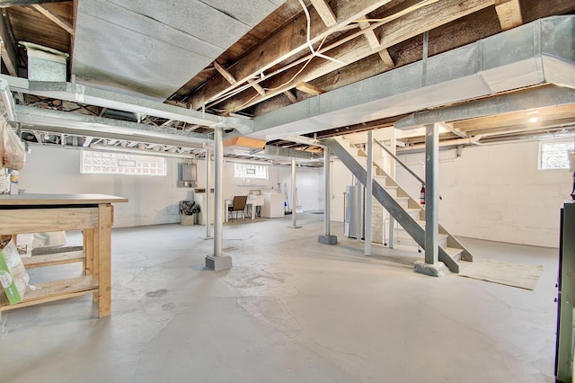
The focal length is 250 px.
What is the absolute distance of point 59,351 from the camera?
5.52 ft

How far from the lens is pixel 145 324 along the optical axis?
6.64 feet

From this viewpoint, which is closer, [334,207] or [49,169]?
[49,169]

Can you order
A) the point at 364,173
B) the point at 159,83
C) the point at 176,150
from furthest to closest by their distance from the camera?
the point at 176,150 → the point at 364,173 → the point at 159,83

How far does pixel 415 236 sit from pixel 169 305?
3338mm

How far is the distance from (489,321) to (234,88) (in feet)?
10.5

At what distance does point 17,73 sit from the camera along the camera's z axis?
225 cm

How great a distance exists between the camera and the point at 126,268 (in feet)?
11.2

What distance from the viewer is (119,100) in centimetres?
233

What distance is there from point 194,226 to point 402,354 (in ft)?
21.8

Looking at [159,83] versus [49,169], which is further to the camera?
[49,169]

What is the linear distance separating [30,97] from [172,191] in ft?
15.8

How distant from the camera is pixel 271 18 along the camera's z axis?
1767 mm

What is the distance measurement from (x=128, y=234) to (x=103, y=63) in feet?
16.9

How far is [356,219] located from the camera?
5.62 meters

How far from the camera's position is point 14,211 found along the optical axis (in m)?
1.72

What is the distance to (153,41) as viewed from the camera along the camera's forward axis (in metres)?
1.54

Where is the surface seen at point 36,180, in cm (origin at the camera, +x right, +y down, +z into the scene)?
(-600, -27, 596)

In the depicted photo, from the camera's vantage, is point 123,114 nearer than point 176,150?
Yes

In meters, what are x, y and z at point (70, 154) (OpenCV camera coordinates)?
(-5.51, -0.95, 6.34)

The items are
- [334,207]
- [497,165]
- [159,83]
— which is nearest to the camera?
[159,83]

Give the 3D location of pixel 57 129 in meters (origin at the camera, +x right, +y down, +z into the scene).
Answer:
(-3.64, -0.99, 3.95)

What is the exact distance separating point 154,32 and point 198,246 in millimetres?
3897
